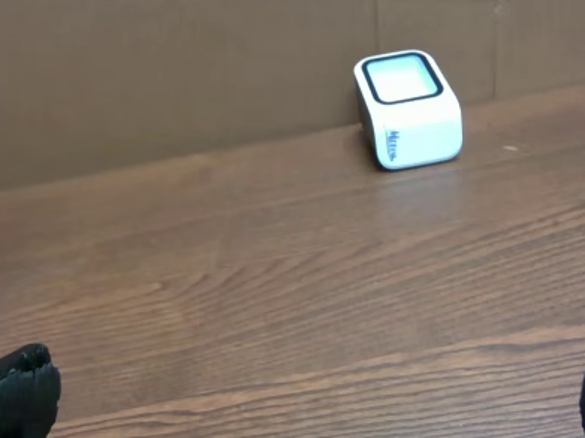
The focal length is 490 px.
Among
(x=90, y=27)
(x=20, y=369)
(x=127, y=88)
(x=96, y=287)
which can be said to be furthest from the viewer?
(x=127, y=88)

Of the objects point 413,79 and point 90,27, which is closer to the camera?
point 413,79

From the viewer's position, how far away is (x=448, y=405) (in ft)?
0.887

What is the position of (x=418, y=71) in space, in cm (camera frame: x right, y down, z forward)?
(13.5, -15.9, 51.5)

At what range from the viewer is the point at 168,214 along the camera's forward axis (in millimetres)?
501

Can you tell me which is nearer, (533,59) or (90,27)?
(90,27)

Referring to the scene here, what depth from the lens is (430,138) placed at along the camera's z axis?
48.6 cm

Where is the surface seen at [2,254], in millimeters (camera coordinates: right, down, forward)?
(-291, 36, 488)

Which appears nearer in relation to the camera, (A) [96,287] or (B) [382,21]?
(A) [96,287]

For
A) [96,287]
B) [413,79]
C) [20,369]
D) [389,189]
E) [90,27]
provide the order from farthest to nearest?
[90,27] → [413,79] → [389,189] → [96,287] → [20,369]

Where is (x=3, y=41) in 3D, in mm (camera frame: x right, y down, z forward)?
(-342, -211, 566)

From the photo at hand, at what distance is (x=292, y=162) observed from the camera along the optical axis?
558 mm

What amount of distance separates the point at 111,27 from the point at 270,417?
481mm

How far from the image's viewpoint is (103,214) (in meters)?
0.524

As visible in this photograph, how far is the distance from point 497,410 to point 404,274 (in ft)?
0.407

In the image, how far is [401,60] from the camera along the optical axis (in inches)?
20.87

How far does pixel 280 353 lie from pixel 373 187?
0.219m

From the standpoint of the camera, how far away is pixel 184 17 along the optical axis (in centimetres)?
55.7

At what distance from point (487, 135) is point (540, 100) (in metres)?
0.119

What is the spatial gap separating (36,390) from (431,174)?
44.6 cm

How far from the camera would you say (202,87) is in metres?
0.604

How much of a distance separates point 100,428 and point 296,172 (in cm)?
32.0

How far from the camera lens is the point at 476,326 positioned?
31.4 cm
